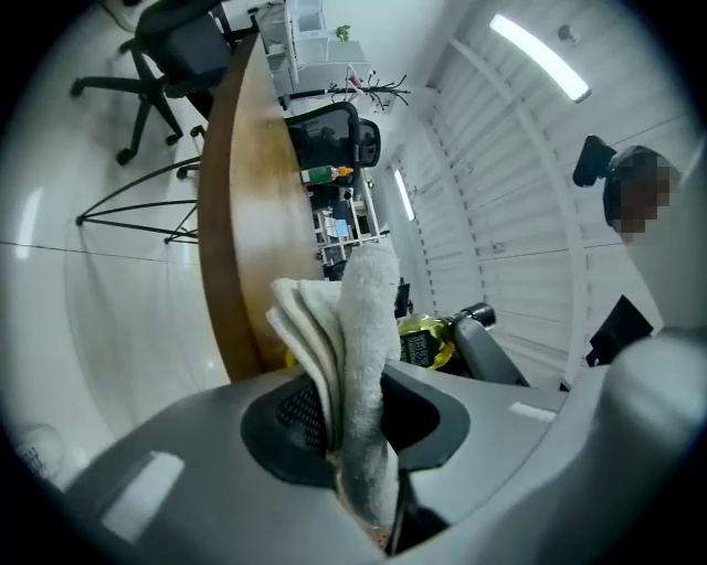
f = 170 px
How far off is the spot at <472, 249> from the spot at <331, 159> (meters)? 2.47
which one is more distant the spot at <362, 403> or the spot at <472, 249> spot at <472, 249>
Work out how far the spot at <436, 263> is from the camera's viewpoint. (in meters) 3.44
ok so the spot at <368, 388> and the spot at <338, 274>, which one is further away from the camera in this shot spot at <338, 274>
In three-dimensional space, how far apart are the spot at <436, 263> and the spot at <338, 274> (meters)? 2.24
